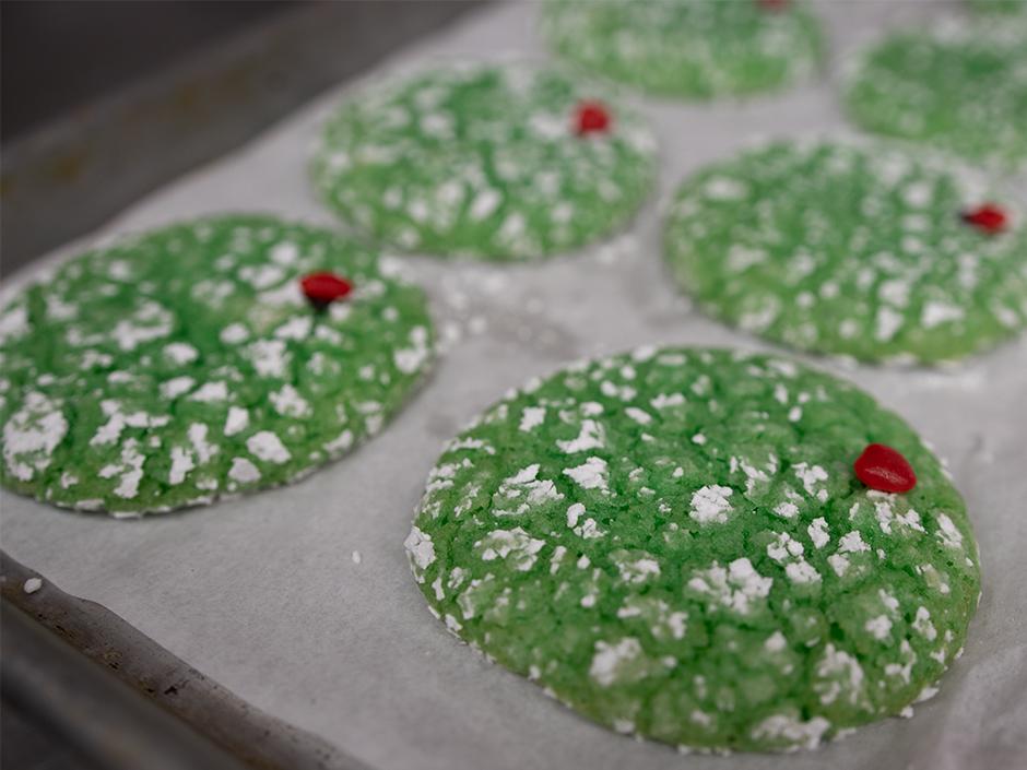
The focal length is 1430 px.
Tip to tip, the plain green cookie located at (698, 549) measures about 2.9 inches.
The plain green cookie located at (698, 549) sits 7.3 inches from the camera.
